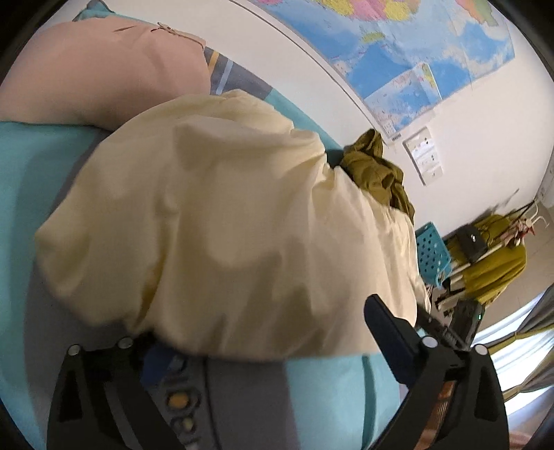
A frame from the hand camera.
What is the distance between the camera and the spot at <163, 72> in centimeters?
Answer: I'd say 13.1 cm.
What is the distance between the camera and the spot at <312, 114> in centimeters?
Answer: I'd say 39.5 cm.
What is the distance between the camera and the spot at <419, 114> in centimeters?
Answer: I'd say 37.6 cm.
